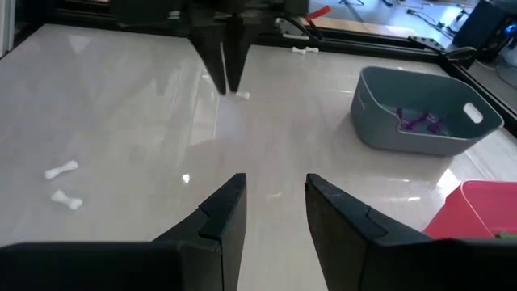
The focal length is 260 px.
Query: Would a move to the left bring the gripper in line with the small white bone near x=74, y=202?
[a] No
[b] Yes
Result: [b]
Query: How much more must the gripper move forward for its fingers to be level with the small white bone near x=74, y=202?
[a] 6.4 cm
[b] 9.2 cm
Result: [b]
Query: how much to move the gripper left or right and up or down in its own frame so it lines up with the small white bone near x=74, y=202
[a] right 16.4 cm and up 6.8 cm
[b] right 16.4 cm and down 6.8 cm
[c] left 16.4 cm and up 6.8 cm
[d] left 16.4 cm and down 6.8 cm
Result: [d]
